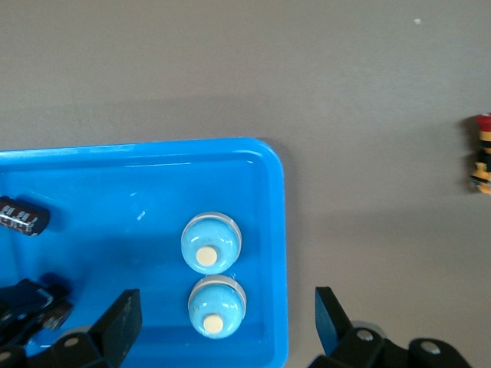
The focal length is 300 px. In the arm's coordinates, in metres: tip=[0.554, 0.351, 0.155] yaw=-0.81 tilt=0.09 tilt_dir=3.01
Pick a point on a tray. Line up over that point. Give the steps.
Tray: pixel (121, 202)
Going straight down, the gripper lands at: (245, 216)
Error right in the image ≈ -0.133 m
Error up in the image ≈ 0.015 m
Image right, in the arm's axes = (cos(yaw), sin(yaw)) = (cos(-0.81), sin(-0.81)) = (0.689, -0.724)
Image up, in the arm's axes = (-sin(yaw), cos(yaw)) = (0.724, 0.689)
Move = error right * image right + error up * image up = -0.133 * (0.689, -0.724) + 0.015 * (0.724, 0.689) = (-0.081, 0.107) m
Target = tip + move = (0.554, 0.351) + (-0.081, 0.107) = (0.473, 0.458) m
Distance to move = sqrt((-0.081)^2 + 0.107^2) = 0.134 m
Lined up to begin with (within 0.02 m)? 0.134 >= 0.02, so no
